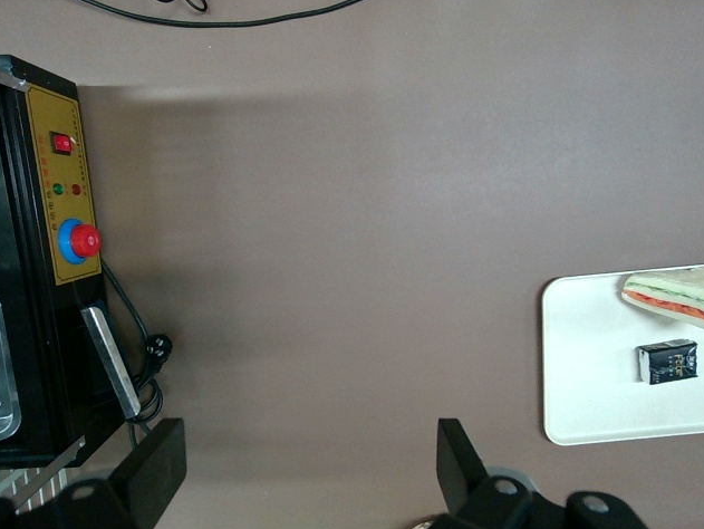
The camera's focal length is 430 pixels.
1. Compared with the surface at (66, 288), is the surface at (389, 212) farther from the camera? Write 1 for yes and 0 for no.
1
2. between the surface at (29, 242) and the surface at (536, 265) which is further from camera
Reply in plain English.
The surface at (536, 265) is the farther one.
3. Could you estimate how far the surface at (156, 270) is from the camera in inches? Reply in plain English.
Roughly 22.9 inches.
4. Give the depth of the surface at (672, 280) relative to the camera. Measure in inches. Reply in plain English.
It's about 21.4 inches away.
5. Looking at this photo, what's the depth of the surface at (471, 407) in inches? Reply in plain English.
Estimated at 24.6 inches.
